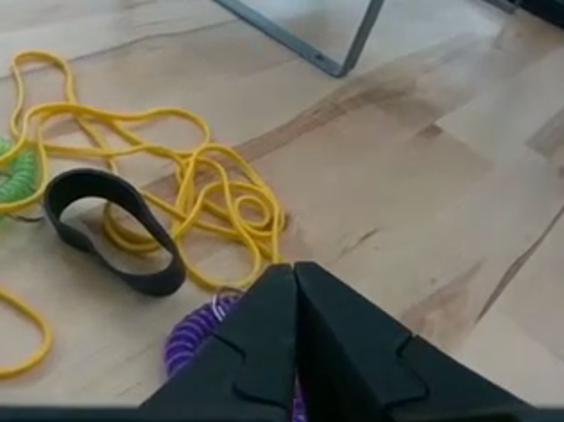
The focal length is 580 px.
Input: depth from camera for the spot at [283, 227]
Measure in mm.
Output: 243 millimeters
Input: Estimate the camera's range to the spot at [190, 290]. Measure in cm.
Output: 20.3 centimeters
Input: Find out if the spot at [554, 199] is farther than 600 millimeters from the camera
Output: no
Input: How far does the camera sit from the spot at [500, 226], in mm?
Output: 292 millimeters
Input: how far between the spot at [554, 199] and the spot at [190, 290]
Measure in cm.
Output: 22.3 centimeters
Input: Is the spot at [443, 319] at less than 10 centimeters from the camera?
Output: no
